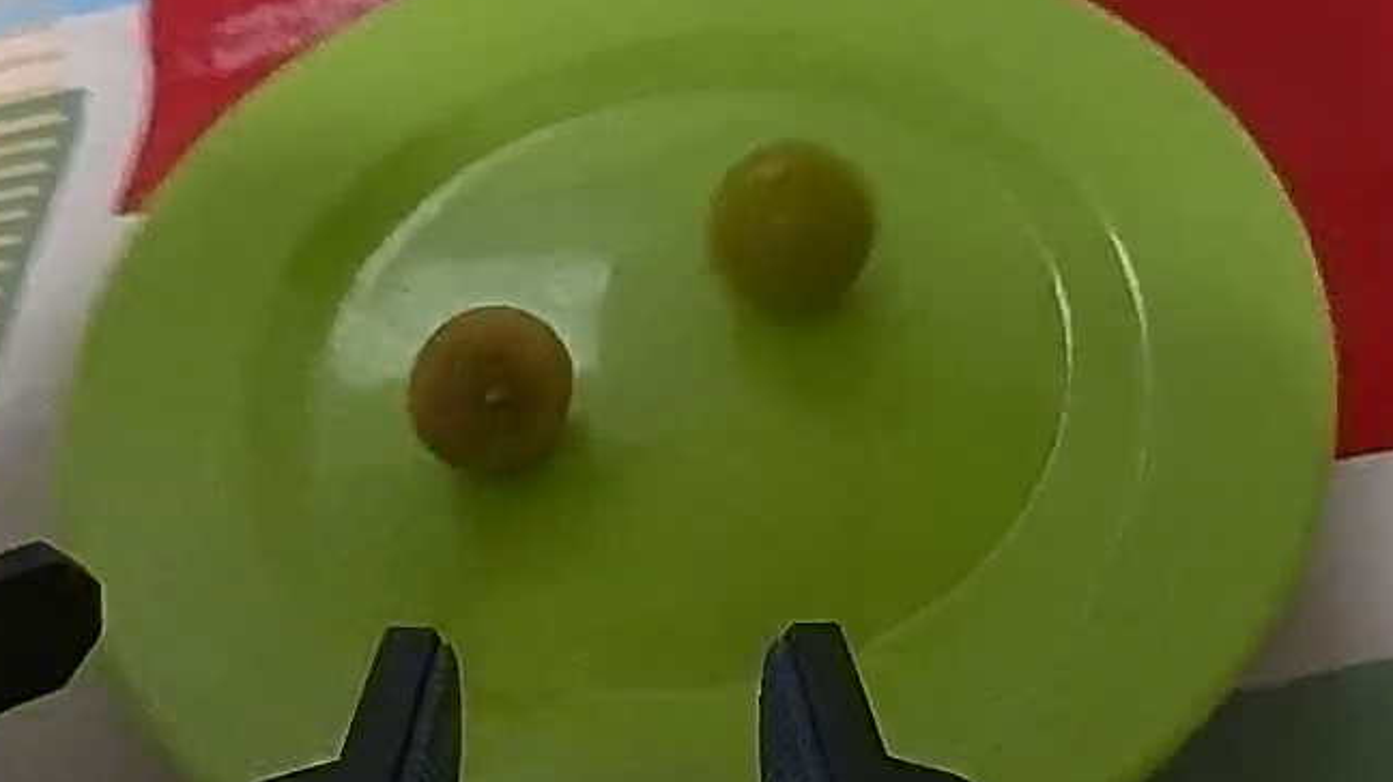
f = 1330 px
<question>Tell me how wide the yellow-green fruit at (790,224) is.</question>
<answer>29mm</answer>
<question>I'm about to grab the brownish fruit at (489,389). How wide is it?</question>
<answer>27mm</answer>
